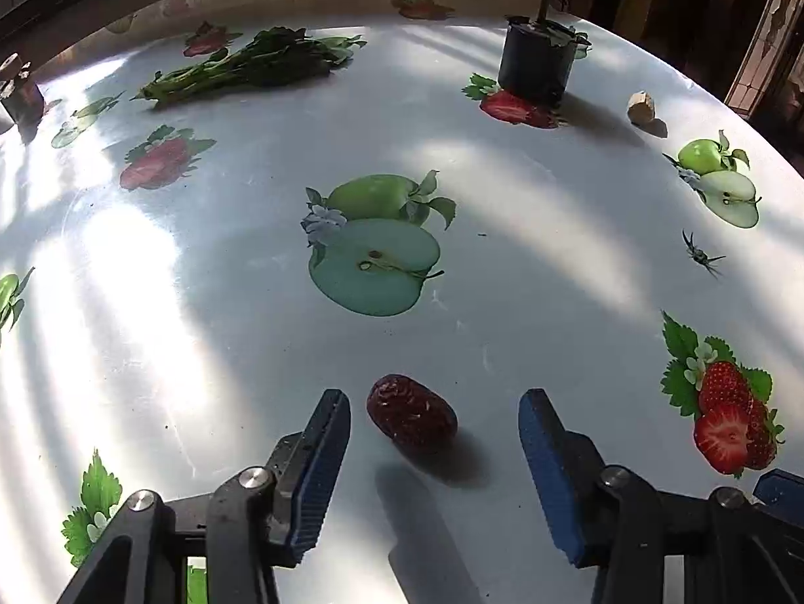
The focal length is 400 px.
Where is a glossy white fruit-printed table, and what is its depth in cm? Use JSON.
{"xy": [503, 245], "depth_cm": 19.3}
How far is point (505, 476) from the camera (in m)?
0.130
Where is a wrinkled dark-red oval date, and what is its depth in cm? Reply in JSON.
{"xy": [413, 413], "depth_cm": 12.6}
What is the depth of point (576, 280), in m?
0.184
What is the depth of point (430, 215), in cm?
20.0
